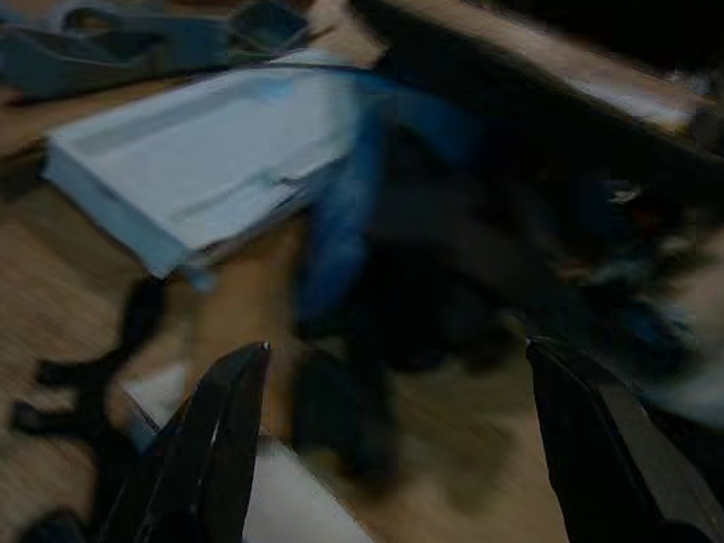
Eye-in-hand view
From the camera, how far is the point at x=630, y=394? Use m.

0.082m or so.

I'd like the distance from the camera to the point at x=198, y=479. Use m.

0.068m from the camera.

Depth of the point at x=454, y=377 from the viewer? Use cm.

About 22.8cm.

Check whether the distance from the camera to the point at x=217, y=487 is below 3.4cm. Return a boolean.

false

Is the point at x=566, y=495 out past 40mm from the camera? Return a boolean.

true

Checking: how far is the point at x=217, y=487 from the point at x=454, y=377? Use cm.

I'd say 16.6cm.

